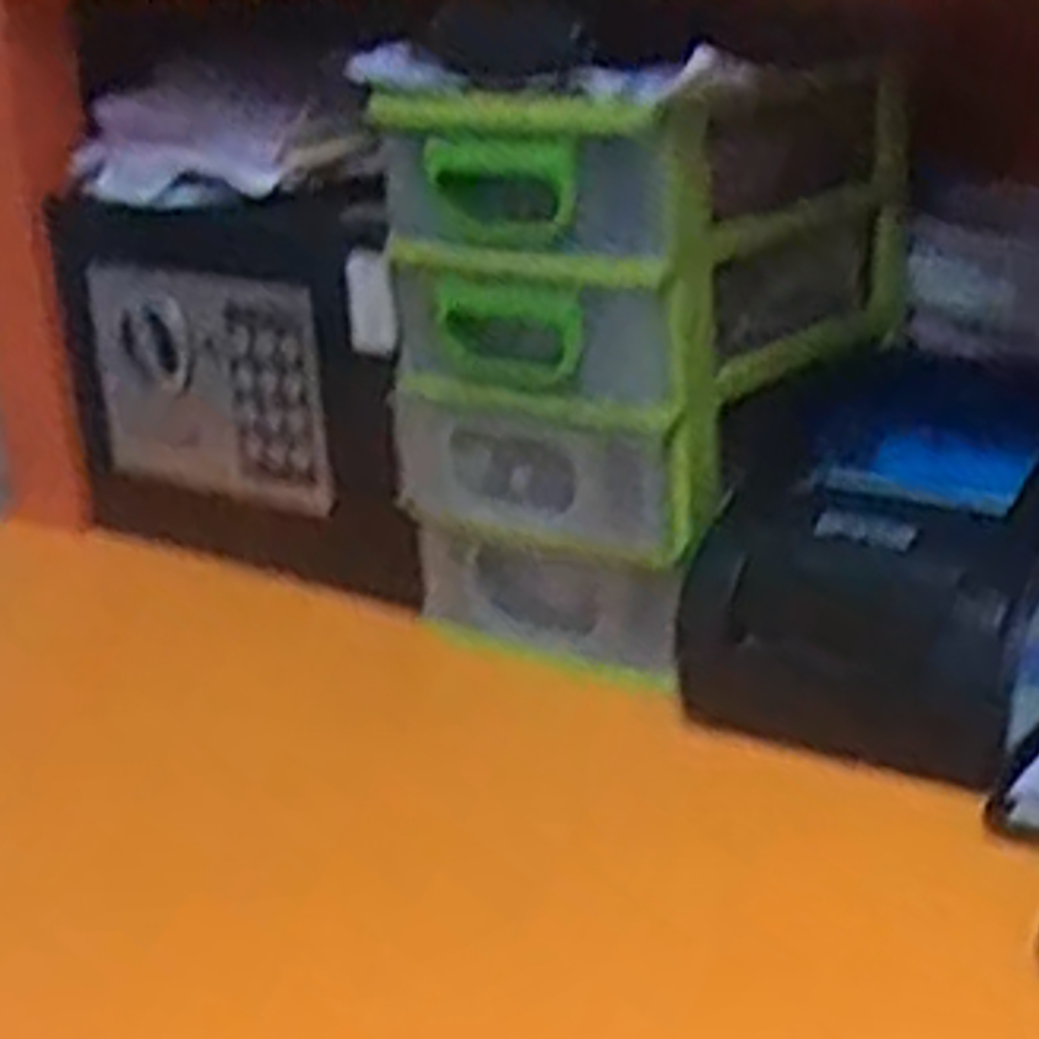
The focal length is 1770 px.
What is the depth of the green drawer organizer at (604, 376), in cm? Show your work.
Opposite edges: (642, 100), (646, 675)
Actual span: about 23.3 cm
Span in the image = sqrt((646 - 642)^2 + (675 - 100)^2) = 575 px
Depth = focal length * actual span / span in the image = 1770 * 23.3 / 575 = 71.7 cm
